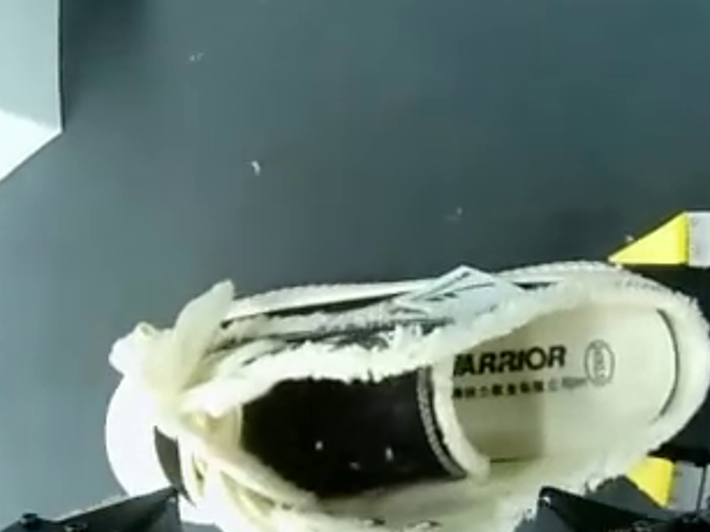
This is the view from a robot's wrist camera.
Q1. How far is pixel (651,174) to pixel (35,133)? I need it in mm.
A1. 347

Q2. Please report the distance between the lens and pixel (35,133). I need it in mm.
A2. 256

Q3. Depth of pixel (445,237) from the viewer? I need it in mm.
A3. 216

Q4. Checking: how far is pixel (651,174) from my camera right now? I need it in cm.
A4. 19.7

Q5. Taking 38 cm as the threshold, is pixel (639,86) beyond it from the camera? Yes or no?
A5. no

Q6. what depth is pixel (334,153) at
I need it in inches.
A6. 9.1

